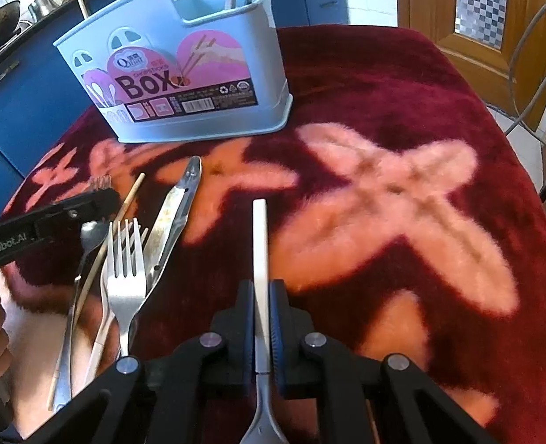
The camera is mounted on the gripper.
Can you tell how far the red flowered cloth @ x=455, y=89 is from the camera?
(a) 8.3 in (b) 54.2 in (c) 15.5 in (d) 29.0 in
a
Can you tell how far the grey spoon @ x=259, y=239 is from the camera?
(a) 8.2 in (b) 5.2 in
b
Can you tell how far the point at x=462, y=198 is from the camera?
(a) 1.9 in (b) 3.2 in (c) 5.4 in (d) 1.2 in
c
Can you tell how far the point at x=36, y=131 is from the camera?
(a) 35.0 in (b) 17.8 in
b
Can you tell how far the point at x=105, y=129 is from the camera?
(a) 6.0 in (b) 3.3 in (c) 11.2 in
c
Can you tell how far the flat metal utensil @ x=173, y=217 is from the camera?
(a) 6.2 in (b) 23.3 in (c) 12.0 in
a
